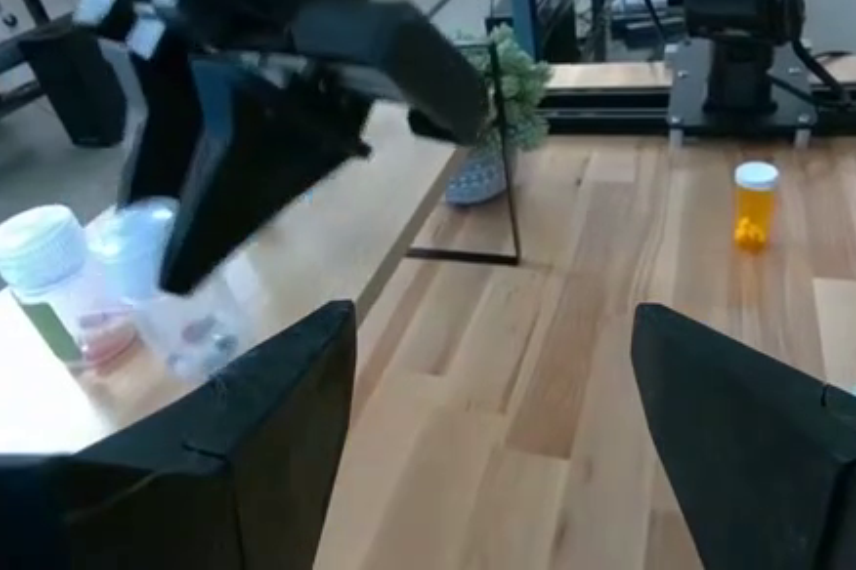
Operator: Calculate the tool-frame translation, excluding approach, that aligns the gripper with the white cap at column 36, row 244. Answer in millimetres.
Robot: Left: 164 mm, down: 31 mm
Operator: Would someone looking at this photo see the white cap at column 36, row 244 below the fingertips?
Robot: No
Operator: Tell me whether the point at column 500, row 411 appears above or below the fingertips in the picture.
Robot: Below
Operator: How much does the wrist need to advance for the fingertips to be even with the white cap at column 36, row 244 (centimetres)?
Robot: 11.9 cm
